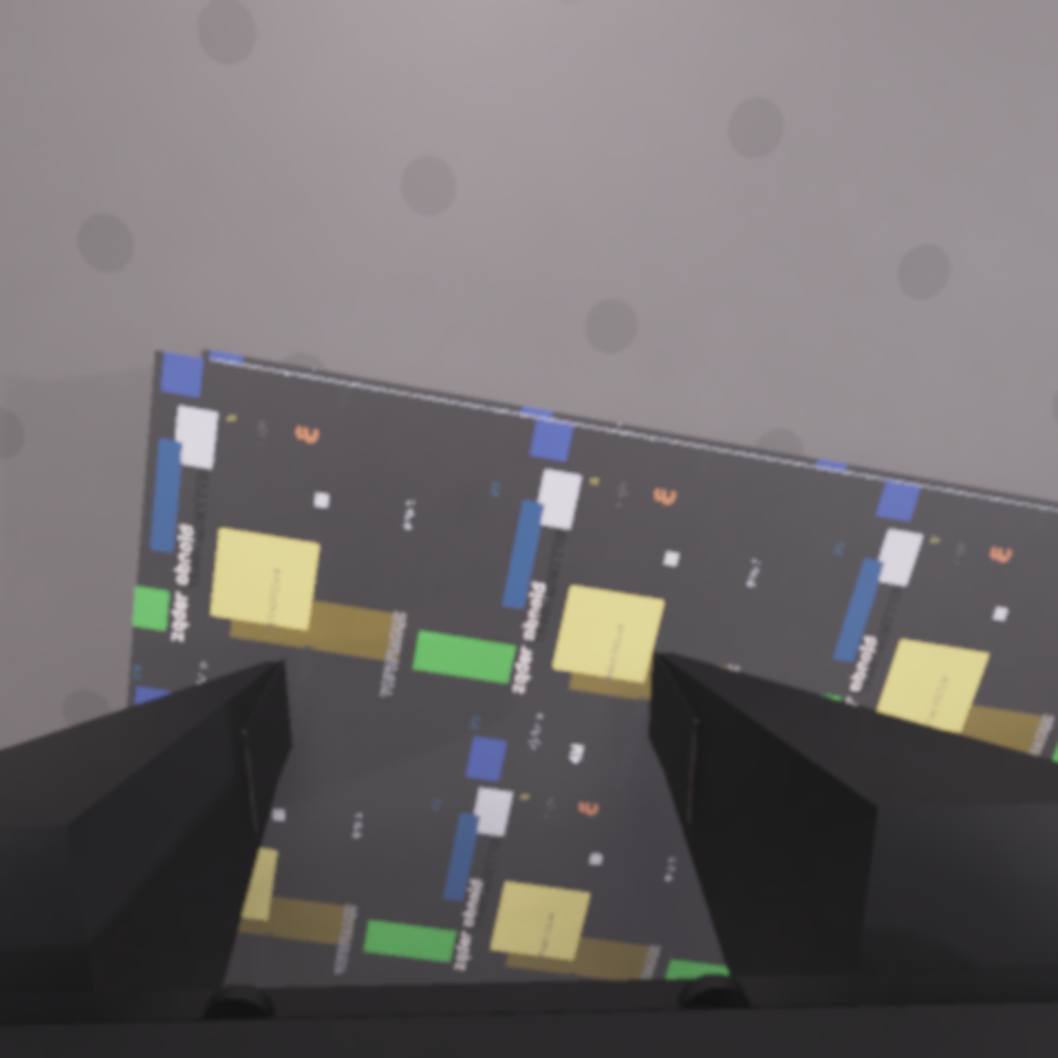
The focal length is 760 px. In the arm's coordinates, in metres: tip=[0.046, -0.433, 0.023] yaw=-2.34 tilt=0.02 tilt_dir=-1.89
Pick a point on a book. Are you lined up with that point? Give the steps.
Book: pixel (536, 633)
Spot straight below the gripper: (466, 660)
Error right in the picture: about 0.013 m
Error up in the picture: about 0.005 m
Picture right, in the arm's axes = (cos(yaw), sin(yaw)) = (cos(-2.34), sin(-2.34)) = (-0.696, -0.718)
Picture up, in the arm's axes = (-sin(yaw), cos(yaw)) = (0.718, -0.696)
Move = error right * picture right + error up * picture up = 0.013 * (-0.696, -0.718) + 0.005 * (0.718, -0.696) = (-0.005, -0.013) m
Goal = tip + move = (0.046, -0.433) + (-0.005, -0.013) = (0.041, -0.446) m
Length of the move = sqrt((-0.005)^2 + (-0.013)^2) = 0.014 m
Lined up (within 0.02 m)? 0.014 < 0.02, so yes
